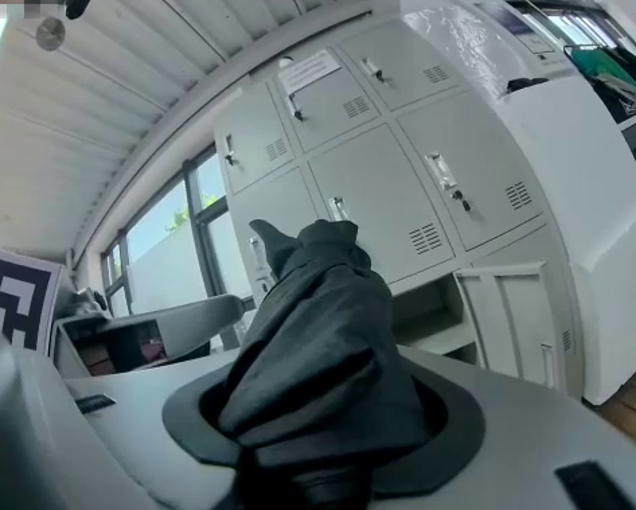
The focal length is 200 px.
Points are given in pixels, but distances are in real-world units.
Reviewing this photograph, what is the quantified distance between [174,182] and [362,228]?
2.203 meters

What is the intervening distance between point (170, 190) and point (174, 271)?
0.879 metres

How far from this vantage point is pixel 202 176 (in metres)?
1.713

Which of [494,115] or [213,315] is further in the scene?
[494,115]

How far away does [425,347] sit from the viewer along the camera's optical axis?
0.538 meters

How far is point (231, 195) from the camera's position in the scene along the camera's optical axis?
652mm

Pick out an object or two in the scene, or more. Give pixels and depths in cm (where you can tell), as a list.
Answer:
- open locker [425, 312]: 81.3 cm
- umbrella [318, 339]

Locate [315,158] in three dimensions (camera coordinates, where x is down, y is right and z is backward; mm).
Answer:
(-284, -9, -556)

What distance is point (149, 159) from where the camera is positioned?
154.1cm

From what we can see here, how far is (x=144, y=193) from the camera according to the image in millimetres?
1810

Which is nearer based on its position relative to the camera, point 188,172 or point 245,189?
point 245,189

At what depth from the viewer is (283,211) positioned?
0.586 metres

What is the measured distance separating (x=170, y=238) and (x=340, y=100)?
6.753ft

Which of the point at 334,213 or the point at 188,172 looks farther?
the point at 188,172

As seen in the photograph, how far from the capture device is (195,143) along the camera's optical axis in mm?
1546

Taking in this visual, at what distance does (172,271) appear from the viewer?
1.778 m

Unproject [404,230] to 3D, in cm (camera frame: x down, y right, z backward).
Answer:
(-5.8, 21.5, -47.8)

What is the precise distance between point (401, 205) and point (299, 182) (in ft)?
0.973
